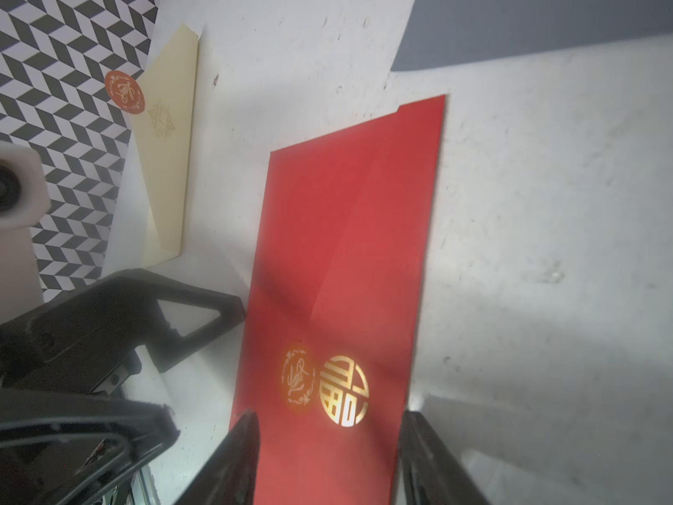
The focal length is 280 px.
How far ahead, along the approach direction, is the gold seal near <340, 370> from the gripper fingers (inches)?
1.0
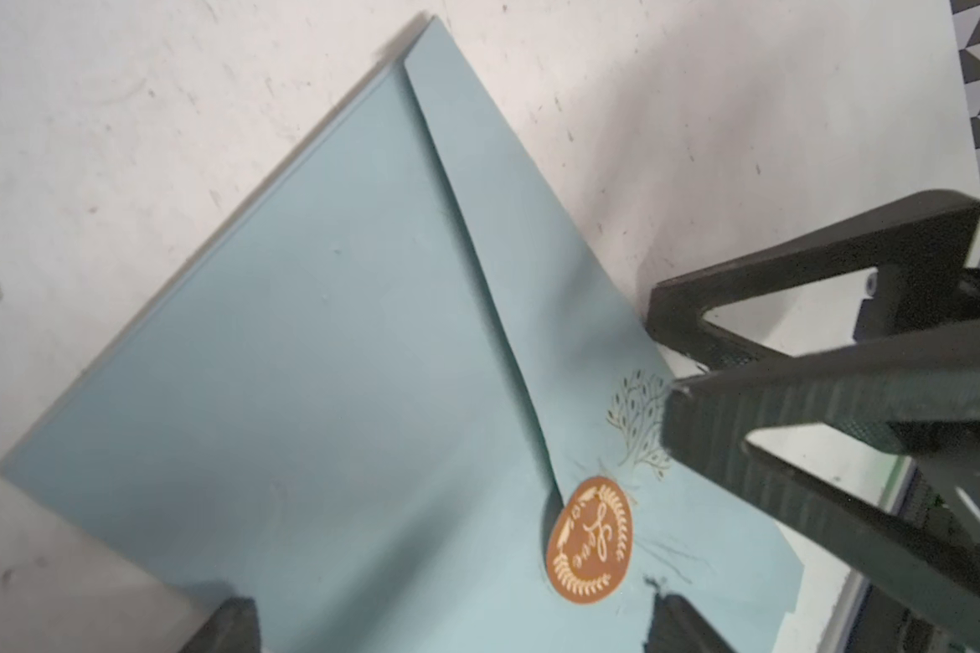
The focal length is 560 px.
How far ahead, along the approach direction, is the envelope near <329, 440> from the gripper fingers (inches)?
0.9
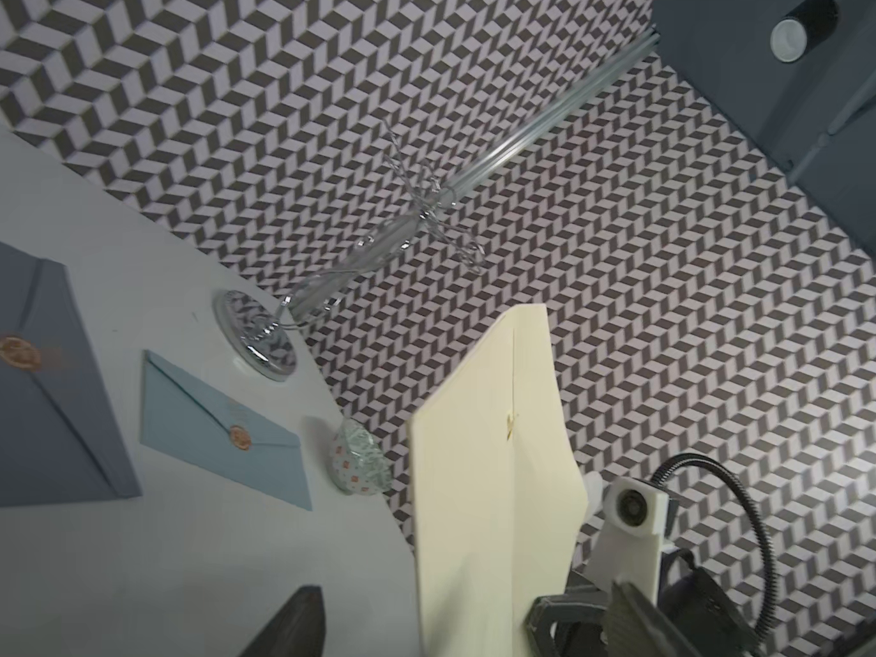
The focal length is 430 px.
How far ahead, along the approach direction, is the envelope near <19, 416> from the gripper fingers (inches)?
6.8
